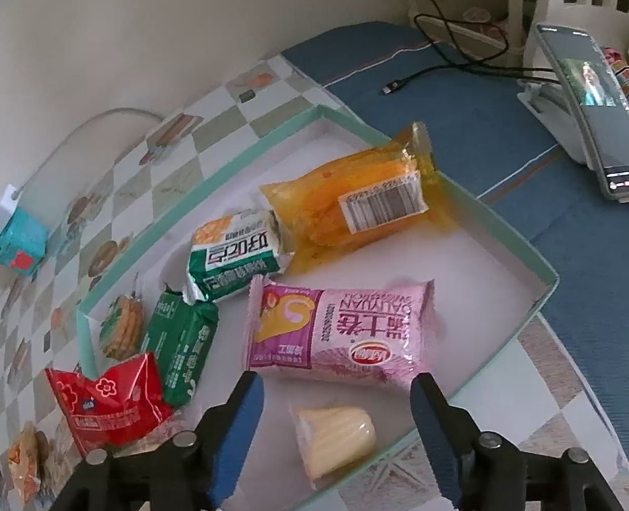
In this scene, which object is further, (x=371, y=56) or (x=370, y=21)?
(x=370, y=21)

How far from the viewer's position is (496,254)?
0.173m

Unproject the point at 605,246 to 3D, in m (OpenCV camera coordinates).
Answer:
(0.208, -0.015, 0.158)

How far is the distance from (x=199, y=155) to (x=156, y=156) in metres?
0.090

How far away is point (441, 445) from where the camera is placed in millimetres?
70

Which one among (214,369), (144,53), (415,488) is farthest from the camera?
(144,53)

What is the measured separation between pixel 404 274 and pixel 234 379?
0.127 metres

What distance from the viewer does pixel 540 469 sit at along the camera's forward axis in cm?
5.3

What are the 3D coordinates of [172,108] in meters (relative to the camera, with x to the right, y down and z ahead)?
(-0.219, -0.231, 0.420)

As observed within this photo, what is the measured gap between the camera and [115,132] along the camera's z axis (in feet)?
1.293

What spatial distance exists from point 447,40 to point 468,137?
223mm

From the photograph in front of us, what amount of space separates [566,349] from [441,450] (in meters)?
0.135

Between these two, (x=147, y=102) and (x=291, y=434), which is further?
(x=147, y=102)

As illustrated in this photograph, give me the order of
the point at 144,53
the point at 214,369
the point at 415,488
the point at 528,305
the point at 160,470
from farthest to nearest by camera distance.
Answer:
the point at 144,53 → the point at 214,369 → the point at 528,305 → the point at 415,488 → the point at 160,470

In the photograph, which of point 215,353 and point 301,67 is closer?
point 215,353

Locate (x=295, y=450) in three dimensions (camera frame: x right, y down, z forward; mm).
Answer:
(-12, 110, 156)

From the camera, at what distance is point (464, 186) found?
213 mm

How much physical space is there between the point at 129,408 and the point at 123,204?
28.0cm

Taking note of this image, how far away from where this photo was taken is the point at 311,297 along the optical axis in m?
0.161

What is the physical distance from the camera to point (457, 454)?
0.196 ft

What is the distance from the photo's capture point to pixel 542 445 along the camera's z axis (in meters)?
0.118

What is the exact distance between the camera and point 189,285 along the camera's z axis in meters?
0.192

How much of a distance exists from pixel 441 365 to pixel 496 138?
0.198 meters
